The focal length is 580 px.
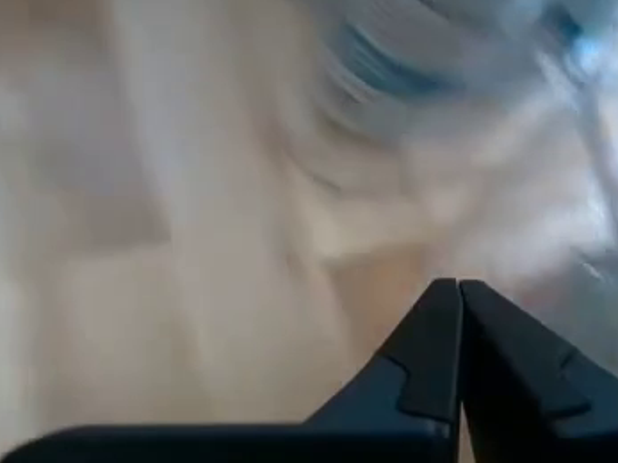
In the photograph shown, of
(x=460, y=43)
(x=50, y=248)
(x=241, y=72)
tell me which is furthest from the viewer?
(x=460, y=43)

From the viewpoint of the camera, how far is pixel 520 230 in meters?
0.209

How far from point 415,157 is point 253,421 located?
10.4 cm

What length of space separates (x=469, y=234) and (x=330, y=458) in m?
0.178

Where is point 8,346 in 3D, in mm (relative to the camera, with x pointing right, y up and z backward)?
(-75, -29, -163)

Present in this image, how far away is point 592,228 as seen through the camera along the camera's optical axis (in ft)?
0.710

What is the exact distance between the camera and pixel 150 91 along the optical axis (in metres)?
0.193

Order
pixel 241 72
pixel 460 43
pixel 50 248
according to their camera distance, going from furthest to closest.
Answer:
pixel 460 43, pixel 241 72, pixel 50 248

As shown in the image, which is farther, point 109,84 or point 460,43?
point 460,43

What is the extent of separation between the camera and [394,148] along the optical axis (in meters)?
0.208

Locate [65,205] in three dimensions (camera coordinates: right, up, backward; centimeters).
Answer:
(-6.8, 0.8, -17.7)

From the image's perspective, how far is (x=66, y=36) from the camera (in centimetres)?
19.3

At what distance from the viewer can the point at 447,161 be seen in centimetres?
21.1

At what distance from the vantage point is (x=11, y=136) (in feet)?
0.590

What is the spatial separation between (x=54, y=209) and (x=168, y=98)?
48 millimetres

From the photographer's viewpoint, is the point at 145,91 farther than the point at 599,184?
No

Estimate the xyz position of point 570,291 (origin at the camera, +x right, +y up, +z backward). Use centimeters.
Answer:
(9.9, -2.3, -20.6)

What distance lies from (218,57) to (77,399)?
0.114 metres

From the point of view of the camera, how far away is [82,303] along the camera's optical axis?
0.558ft

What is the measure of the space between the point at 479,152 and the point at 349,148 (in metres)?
0.053

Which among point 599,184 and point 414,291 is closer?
point 414,291

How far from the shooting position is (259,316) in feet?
0.587

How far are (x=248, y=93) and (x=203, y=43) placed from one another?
2.3 centimetres
